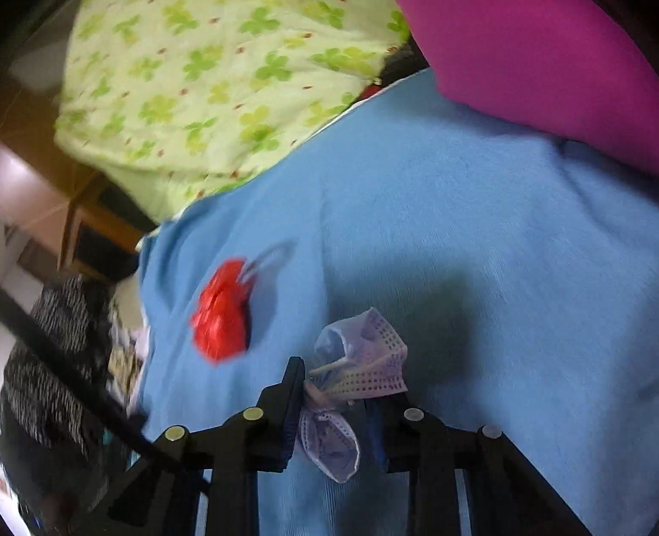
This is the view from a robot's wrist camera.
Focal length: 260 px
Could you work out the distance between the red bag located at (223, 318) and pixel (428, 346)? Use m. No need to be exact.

approx 0.16 meters

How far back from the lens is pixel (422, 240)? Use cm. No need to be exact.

16 centimeters.

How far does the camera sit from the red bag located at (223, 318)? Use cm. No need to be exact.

The depth is 21 centimeters.

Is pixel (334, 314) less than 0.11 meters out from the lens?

no

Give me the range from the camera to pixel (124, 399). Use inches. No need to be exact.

That's 19 inches.

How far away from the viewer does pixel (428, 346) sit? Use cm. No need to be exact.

It's roughly 12 centimeters from the lens.

